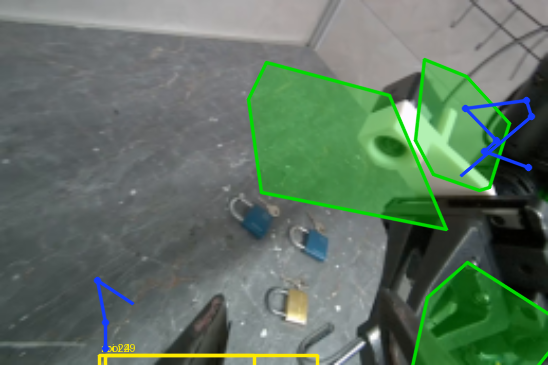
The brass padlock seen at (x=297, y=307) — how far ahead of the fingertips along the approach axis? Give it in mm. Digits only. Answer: 142
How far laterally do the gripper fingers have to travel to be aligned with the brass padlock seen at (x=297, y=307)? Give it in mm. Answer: 9 left
